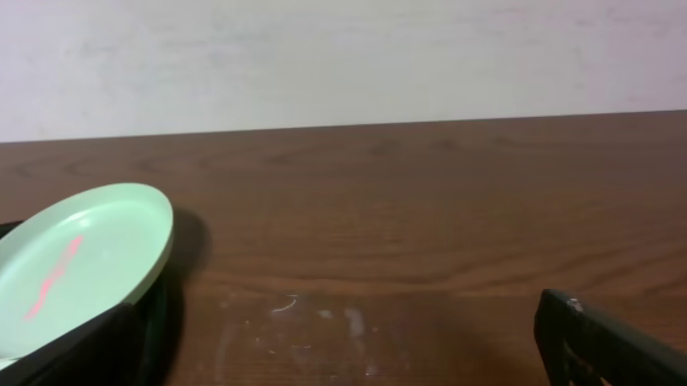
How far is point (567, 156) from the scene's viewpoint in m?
0.50

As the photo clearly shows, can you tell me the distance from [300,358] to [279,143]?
0.36 m

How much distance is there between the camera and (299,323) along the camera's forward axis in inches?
12.05

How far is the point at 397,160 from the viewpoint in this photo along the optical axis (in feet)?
1.70

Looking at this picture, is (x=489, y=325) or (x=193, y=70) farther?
(x=193, y=70)

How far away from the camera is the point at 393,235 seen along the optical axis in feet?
1.28

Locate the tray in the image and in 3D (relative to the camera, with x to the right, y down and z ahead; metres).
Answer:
(73,266), at (-0.244, 0.066, 0.349)

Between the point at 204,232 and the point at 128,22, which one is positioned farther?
the point at 128,22

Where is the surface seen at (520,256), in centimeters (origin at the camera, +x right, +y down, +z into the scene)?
(15.5, 5.5, 35.7)

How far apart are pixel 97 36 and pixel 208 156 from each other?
0.24 m

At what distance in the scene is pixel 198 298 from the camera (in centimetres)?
33.2

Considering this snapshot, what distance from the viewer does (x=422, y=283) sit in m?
0.34

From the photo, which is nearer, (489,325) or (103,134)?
(489,325)

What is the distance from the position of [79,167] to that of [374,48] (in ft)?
1.49

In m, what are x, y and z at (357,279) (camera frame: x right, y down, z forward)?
(0.011, 0.074, 0.344)

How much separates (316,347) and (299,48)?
422 mm

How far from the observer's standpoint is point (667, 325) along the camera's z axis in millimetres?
290

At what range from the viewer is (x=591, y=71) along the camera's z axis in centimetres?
56.7
